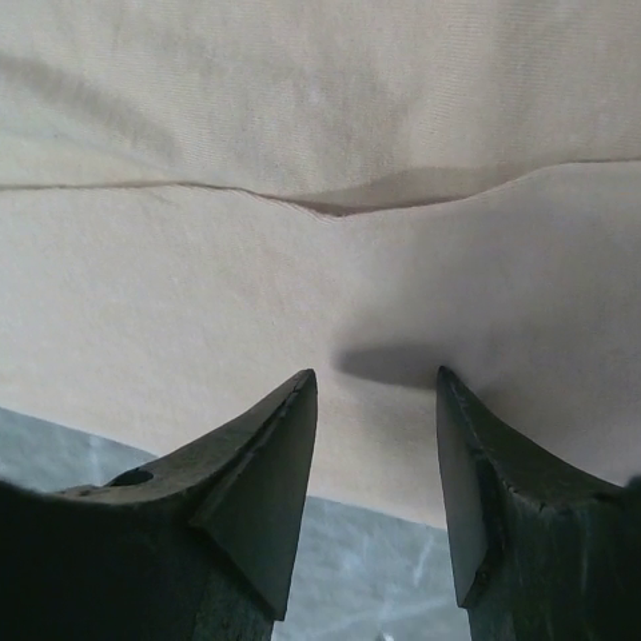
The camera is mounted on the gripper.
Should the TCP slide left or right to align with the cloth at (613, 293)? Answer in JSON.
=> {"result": "right"}
